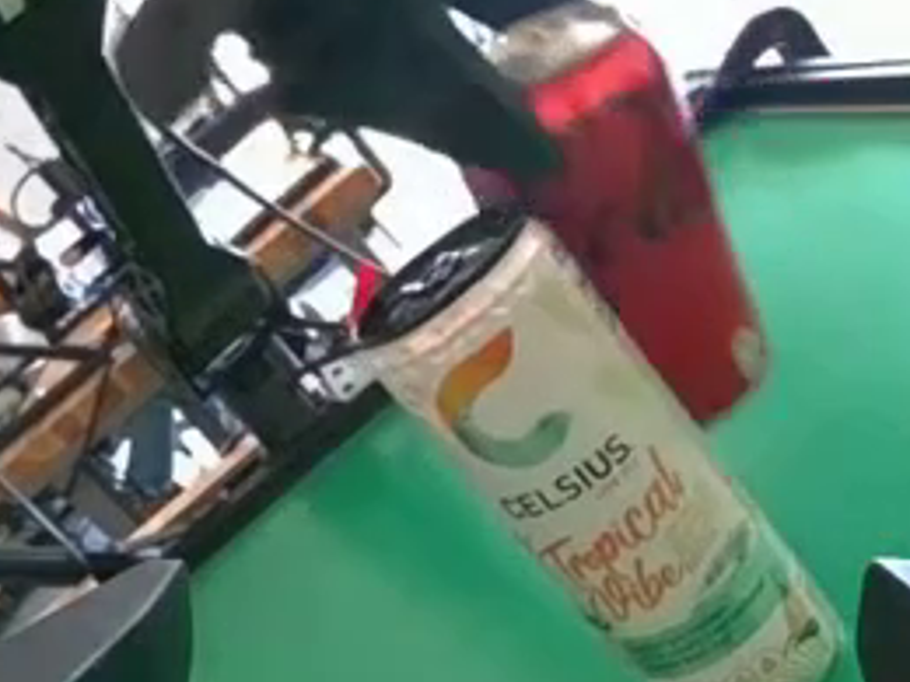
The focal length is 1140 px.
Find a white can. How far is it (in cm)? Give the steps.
Pixel: (610, 533)
Edge pixels: (540, 561), (694, 423)
Apparent size = sqrt((694 - 540)**2 + (561 - 423)**2) = 207 px
Real size ~ 5.4 cm
Depth = focal length * real size / apparent size = 1140 * 5.4 / 207 = 29.7 cm
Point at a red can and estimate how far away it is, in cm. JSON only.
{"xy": [635, 166], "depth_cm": 30.3}
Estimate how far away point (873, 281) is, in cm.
48.6
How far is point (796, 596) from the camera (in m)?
0.320
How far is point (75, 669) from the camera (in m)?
0.081
